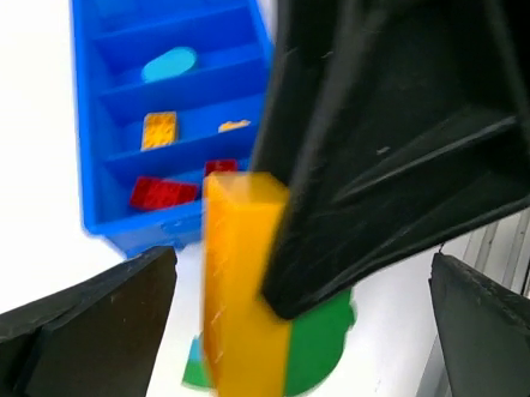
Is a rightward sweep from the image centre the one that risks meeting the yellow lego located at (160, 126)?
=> no
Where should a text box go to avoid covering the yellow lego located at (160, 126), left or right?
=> right
